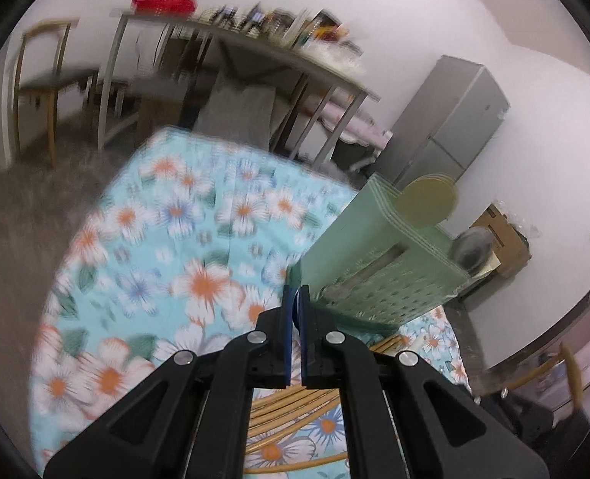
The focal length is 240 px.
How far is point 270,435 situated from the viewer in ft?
0.445

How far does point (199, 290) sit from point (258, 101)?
53.39 inches

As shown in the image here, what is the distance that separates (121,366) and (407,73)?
2.580 metres

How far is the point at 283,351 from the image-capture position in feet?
0.249

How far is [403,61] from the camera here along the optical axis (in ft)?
5.134

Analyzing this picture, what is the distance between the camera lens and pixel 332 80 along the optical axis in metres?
0.744

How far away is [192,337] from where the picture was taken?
0.158m

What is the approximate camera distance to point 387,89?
1.795m

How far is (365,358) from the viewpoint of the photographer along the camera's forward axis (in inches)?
2.64

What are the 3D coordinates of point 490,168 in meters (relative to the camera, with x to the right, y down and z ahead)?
(1.853, -0.664, 1.575)

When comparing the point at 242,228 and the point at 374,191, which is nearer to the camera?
the point at 374,191

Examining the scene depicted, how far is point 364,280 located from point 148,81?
1223 mm

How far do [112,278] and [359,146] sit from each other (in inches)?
83.17

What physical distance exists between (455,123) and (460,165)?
1.526 feet

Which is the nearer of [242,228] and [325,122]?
[242,228]

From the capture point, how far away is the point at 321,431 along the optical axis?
6.06 inches

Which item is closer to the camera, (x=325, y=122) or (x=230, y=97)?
(x=230, y=97)

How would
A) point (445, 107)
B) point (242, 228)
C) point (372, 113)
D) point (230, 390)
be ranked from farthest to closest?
point (372, 113), point (445, 107), point (242, 228), point (230, 390)

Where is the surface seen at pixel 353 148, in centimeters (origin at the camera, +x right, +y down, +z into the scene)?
(51.8, -81.5, 194.1)

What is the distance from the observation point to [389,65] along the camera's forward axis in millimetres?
1616

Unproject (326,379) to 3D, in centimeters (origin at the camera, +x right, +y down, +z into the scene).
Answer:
(1.0, 4.6, 6.7)

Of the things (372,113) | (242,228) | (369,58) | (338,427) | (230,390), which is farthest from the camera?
(372,113)

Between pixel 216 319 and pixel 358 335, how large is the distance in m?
0.163
